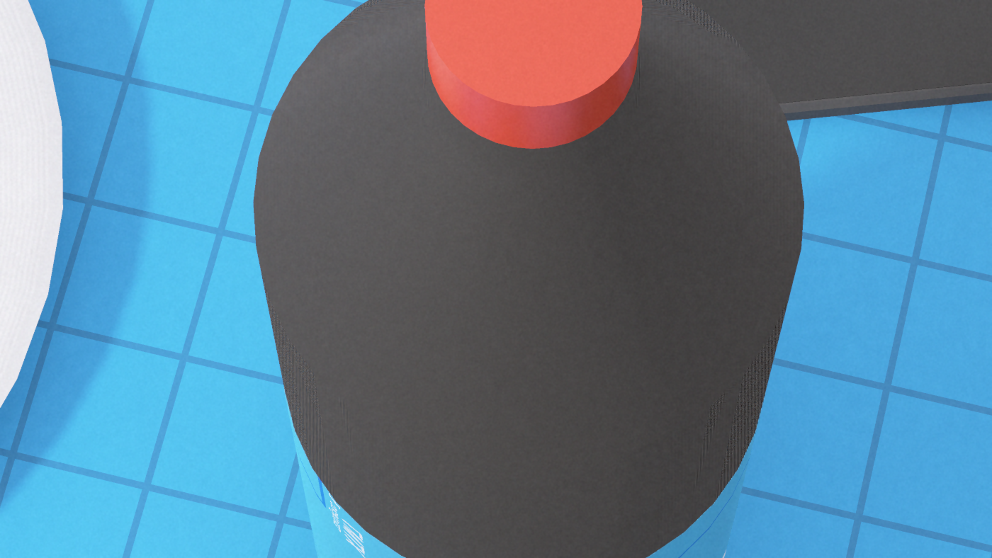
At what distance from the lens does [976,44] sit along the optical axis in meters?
0.799

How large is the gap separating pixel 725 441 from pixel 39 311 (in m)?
0.237

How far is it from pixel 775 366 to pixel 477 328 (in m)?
0.277

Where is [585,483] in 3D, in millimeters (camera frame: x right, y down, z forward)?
(14, 32, 545)

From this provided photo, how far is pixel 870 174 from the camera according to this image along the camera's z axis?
797 millimetres

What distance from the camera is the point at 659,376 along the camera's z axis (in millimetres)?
526

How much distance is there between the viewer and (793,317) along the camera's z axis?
78.6 cm

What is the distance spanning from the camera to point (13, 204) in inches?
30.50

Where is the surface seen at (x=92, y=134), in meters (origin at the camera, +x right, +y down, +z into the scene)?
(-0.094, -0.034, 0.800)

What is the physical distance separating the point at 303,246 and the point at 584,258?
0.051 m

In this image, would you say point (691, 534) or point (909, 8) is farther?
point (909, 8)

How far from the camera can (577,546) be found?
582 millimetres

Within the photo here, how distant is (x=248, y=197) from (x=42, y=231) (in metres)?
0.052

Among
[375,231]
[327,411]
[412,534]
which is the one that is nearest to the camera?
[375,231]

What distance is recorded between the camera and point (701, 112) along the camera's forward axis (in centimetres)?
51.5

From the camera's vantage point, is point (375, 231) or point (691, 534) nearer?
point (375, 231)

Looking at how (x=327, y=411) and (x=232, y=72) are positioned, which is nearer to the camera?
(x=327, y=411)

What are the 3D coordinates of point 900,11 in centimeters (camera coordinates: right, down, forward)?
(9.5, -6.3, 80.2)

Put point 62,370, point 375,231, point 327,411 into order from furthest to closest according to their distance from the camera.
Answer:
point 62,370 > point 327,411 > point 375,231

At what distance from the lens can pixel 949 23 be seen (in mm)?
801

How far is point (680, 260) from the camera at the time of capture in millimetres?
515

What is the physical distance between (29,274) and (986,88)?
8.84 inches

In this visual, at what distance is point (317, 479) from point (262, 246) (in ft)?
0.277
